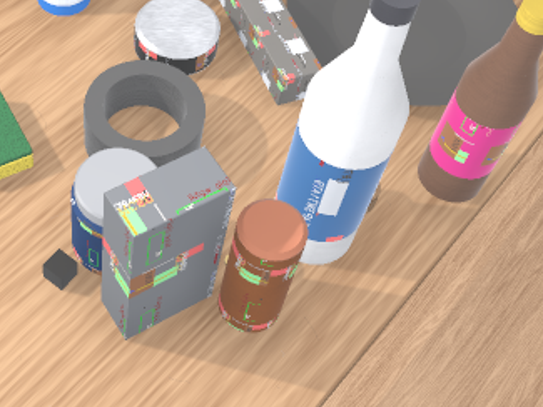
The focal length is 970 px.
[request] closer one? the surface at 473,314 / the plate near 443,17
[reply] plate near 443,17
[request] closer one? the surface at 451,177 / the surface at 159,301
[reply] surface at 159,301
[request] closer one? the surface at 518,112 / the surface at 326,40
[reply] surface at 518,112
[request] closer one? the surface at 264,84 / the surface at 179,309
[reply] surface at 179,309
